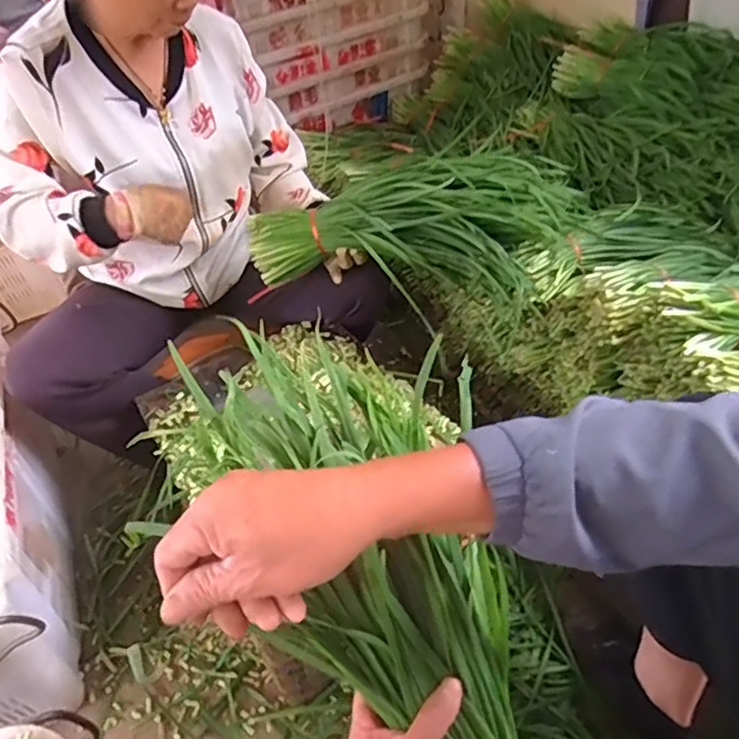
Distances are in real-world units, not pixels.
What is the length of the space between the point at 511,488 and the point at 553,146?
4.138ft

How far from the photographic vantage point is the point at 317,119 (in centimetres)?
158.9

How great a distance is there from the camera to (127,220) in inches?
32.93

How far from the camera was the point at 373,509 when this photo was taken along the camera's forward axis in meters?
0.327

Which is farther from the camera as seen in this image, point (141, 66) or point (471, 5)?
point (471, 5)

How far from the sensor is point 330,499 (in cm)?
32.5

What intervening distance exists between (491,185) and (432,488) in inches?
25.68

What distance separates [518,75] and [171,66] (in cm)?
90.1

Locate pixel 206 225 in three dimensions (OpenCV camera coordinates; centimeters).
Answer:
(-27.7, -24.3, 102.0)

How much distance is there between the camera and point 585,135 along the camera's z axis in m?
1.295

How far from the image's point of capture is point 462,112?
1504 millimetres

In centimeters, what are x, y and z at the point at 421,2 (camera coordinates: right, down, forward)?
(13.7, -97.1, 159.1)

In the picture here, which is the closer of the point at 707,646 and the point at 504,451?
the point at 504,451

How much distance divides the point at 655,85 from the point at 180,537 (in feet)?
4.410

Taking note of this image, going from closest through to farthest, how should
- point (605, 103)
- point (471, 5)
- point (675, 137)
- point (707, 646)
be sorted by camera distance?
point (707, 646) < point (675, 137) < point (605, 103) < point (471, 5)

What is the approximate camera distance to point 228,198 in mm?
1036

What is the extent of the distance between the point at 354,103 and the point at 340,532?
1.537 meters

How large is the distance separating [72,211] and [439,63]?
120.5 centimetres

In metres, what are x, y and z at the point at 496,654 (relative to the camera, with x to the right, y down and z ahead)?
(0.107, 0.240, 0.507)

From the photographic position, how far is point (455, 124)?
1.521 metres

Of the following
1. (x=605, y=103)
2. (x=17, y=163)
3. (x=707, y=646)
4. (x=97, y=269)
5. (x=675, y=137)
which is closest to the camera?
(x=707, y=646)

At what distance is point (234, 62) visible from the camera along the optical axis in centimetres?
98.0

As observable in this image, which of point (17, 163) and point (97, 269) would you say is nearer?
point (17, 163)
